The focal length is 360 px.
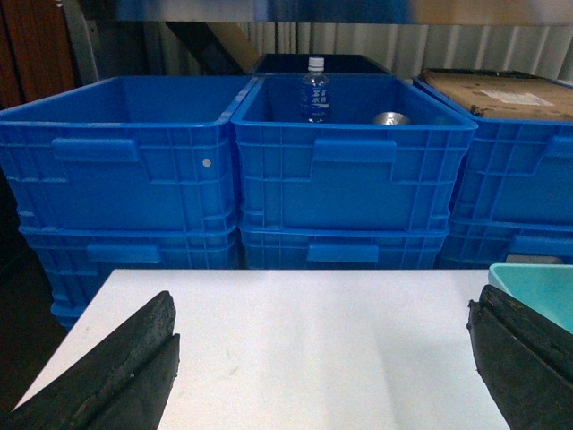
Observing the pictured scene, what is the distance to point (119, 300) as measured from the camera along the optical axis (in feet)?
1.555

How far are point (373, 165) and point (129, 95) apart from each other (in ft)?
1.881

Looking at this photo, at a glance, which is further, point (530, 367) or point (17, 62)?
point (17, 62)

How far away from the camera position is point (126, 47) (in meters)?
0.973

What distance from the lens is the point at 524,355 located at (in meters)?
0.078

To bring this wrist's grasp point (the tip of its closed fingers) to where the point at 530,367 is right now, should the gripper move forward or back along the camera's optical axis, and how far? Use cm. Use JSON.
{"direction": "back", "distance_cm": 2.4}

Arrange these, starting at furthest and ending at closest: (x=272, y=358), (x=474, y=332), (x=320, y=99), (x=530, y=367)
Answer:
1. (x=320, y=99)
2. (x=272, y=358)
3. (x=474, y=332)
4. (x=530, y=367)

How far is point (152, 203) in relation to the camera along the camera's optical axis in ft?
1.605

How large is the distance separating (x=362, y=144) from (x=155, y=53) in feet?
2.822

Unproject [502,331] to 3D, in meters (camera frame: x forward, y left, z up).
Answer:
(0.085, -0.049, -0.026)

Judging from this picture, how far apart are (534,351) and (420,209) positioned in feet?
1.506

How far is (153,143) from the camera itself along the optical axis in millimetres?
443

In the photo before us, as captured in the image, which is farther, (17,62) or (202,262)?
(17,62)

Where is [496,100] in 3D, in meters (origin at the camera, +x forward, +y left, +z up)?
(0.632, -0.356, 0.215)

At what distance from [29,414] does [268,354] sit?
356mm

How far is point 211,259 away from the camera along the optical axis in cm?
53.7

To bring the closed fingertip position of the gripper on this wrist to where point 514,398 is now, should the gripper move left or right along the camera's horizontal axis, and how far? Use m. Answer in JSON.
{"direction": "right", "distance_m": 0.042}

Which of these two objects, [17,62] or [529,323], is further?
[17,62]

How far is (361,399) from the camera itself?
355 millimetres

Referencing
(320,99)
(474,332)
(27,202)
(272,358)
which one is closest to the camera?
(474,332)

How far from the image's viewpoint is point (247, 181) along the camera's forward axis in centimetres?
49.2

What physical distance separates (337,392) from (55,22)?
35.37 inches

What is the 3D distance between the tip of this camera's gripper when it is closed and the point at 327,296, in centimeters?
39.2

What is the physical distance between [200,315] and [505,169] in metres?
0.468

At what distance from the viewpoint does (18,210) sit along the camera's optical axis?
52.0cm

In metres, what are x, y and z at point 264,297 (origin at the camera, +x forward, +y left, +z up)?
(0.481, 0.039, -0.100)

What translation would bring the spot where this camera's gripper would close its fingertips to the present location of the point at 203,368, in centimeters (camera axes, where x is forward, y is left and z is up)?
(28.6, 10.5, -13.4)
